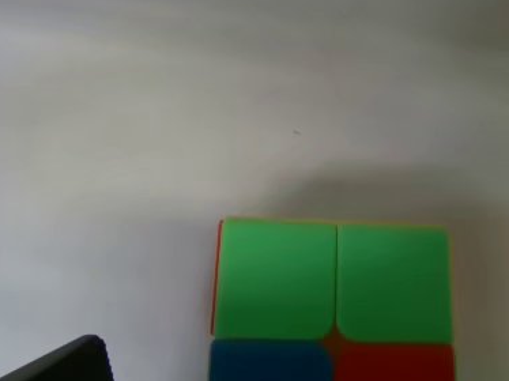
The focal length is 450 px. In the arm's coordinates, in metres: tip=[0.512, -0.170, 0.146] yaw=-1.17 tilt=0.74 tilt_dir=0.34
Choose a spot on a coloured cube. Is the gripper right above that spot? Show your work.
Coloured cube: at (327, 290)
Where the gripper would land: (323, 349)
Offset right in the picture ~ 0.000 m
Offset up in the picture ~ 0.012 m
Picture right, in the arm's axes = (cos(yaw), sin(yaw)) = (cos(-1.17), sin(-1.17)) = (0.390, -0.921)
Picture up, in the arm's axes = (-sin(yaw), cos(yaw)) = (0.921, 0.390)
Move = offset right * picture right + offset up * picture up = 0.000 * (0.390, -0.921) + 0.012 * (0.921, 0.390) = (0.011, 0.005) m
Target = tip + move = (0.512, -0.170) + (0.011, 0.005) = (0.523, -0.165) m
Length of the move = sqrt(0.011**2 + 0.005**2) = 0.012 m
Lined up (within 0.02 m)? 0.012 < 0.02, so yes
